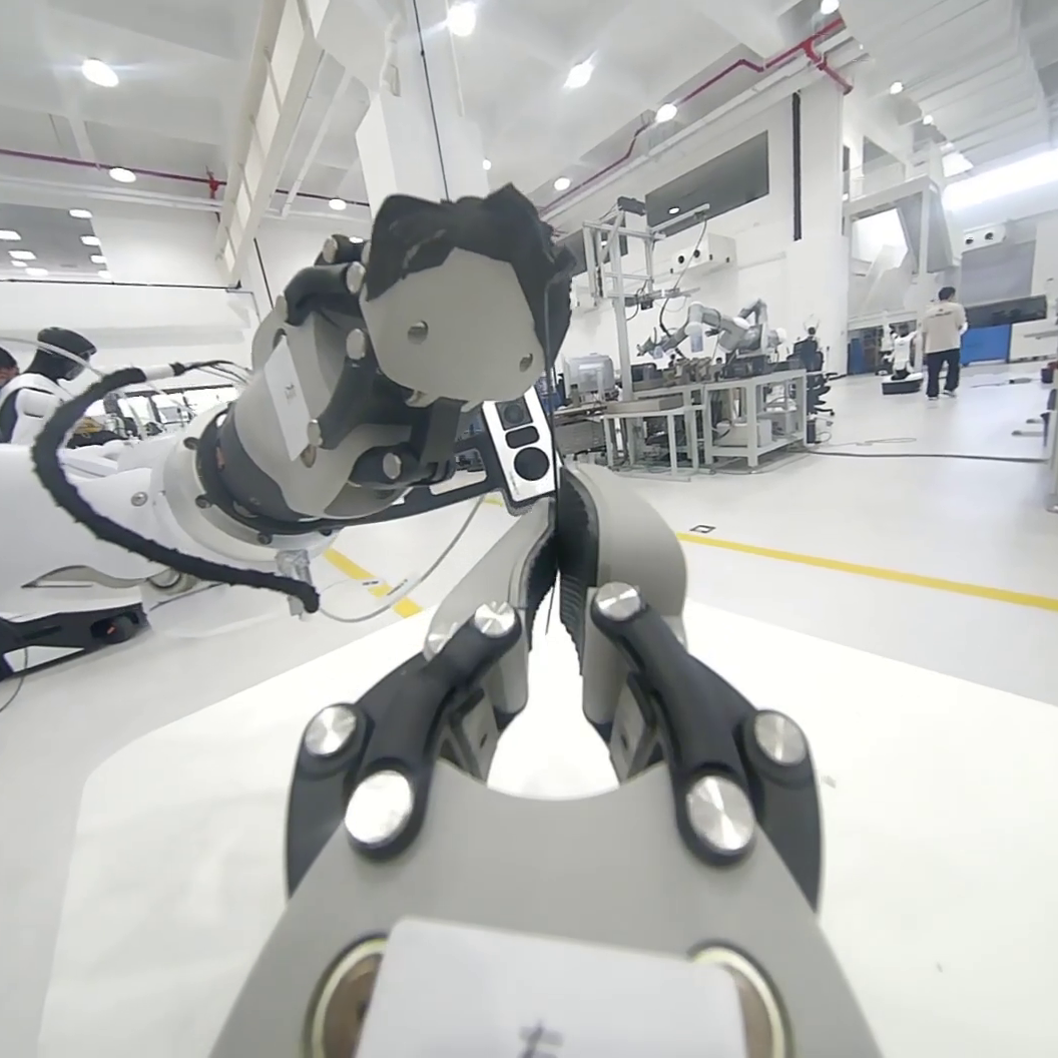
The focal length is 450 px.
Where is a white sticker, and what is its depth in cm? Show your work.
Position in the image: (456, 990)
Edge pixels: (375, 988), (734, 988)
Apparent span = 734 - 375 = 359 px
Real span ≈ 3.4 cm
Depth = focal length × real span / apparent span = 450 × 3.4 / 359 = 4.3 cm
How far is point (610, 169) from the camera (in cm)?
595.7
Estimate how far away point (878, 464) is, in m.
3.43
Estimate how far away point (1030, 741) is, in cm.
32.8
